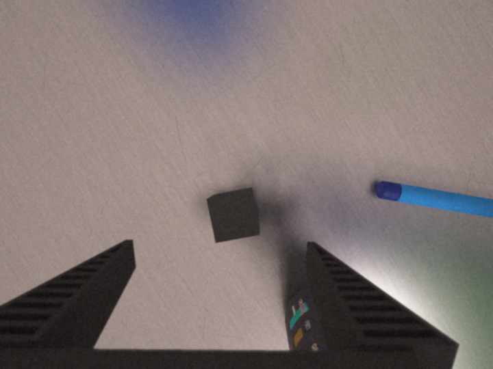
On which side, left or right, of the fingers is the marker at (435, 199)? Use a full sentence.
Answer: The marker at (435, 199) lies to the gripper's right.
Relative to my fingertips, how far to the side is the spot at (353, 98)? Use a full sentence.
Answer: Centering the tool tip on the spot at (353, 98) calls for a sideways translation of 8.9 centimeters to the right.
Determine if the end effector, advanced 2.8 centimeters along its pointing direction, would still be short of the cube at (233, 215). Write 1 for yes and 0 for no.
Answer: 1
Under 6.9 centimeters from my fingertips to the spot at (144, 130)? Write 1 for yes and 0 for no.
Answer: 0
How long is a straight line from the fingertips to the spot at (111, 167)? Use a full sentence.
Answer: The spot at (111, 167) is located 14.1 centimeters from the end effector's fingertips.
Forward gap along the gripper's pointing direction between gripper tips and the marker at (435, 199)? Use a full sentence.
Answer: The remaining forward travel before the fingers are even with the marker at (435, 199) is 7.9 centimeters.
